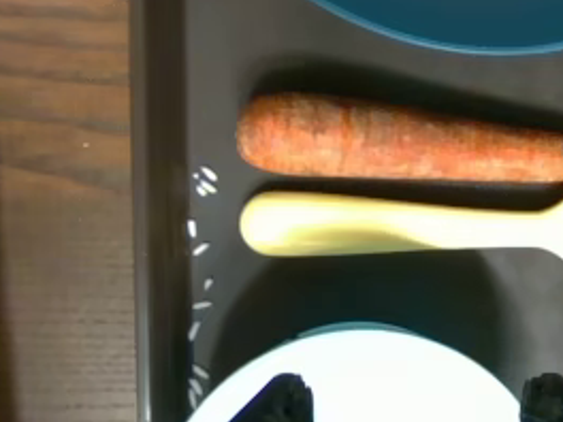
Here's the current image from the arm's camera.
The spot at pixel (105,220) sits 10 inches from the camera.
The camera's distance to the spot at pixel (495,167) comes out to 9 inches.
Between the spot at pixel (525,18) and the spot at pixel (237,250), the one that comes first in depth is the spot at pixel (525,18).
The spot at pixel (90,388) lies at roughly 10 inches from the camera.
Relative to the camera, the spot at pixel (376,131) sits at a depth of 9 inches.
